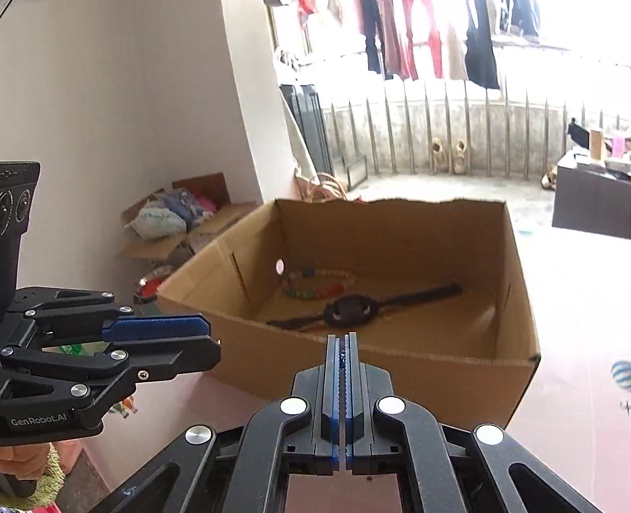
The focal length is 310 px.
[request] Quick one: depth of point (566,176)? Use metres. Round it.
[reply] 0.95 m
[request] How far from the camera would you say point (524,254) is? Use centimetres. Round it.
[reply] 41 cm
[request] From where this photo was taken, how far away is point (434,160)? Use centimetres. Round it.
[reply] 230 cm
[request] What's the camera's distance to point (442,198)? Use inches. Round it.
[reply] 75 in
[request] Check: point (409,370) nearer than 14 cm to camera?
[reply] no
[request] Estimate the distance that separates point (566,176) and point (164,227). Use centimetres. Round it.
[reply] 171 cm
